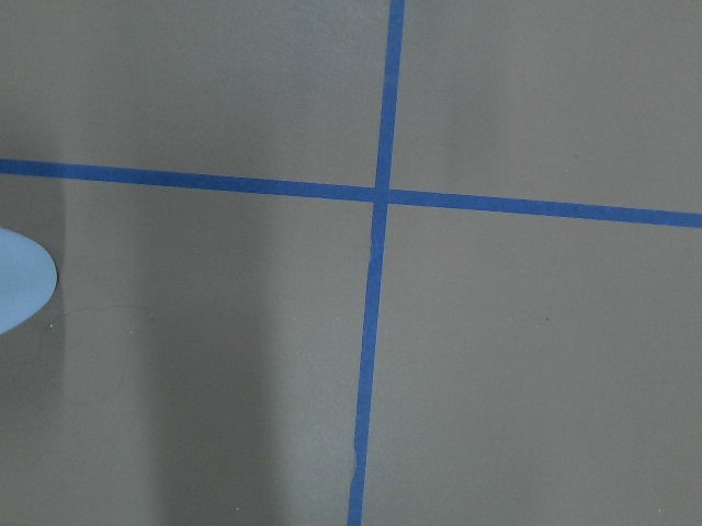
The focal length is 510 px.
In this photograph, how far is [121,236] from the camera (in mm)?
351

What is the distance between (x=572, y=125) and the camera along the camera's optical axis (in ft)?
1.156

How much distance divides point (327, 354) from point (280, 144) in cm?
15.2

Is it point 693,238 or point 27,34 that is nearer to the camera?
point 27,34

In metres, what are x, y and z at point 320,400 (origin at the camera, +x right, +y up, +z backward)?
(-0.022, -0.101, -0.365)

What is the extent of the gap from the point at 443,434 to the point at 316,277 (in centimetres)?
14.8

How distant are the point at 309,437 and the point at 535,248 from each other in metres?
0.212

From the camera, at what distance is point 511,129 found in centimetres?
35.2

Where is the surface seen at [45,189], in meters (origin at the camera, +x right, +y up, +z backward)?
(-0.210, 0.050, -0.347)

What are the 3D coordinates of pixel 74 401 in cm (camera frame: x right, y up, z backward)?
(-19.8, -10.0, -36.0)

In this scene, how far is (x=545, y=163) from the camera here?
13.97 inches

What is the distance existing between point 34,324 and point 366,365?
0.236 m

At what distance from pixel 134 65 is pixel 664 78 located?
365mm

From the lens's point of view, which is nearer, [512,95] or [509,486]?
[512,95]

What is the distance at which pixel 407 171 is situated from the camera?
1.157ft

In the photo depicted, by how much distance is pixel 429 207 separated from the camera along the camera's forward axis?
0.356 metres

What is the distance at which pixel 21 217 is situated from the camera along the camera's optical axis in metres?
0.348

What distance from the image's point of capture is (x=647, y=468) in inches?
14.92

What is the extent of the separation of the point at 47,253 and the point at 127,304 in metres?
0.065

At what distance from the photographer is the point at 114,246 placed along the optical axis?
0.351 metres
